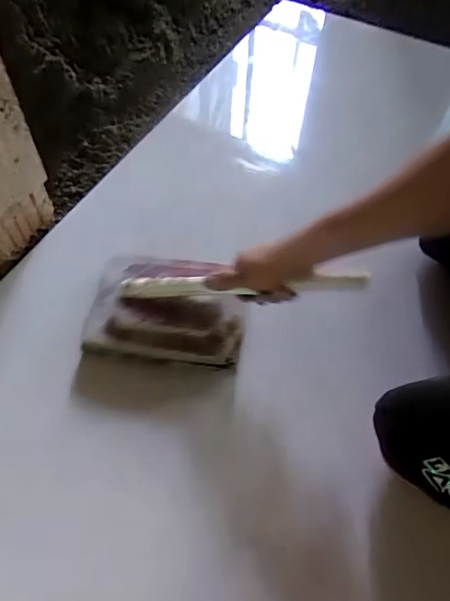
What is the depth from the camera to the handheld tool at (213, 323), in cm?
61.8
